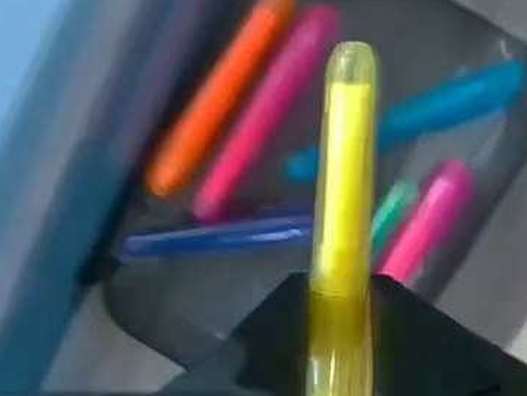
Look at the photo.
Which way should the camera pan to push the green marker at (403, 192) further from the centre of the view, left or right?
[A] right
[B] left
B
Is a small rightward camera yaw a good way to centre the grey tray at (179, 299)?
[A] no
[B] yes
A
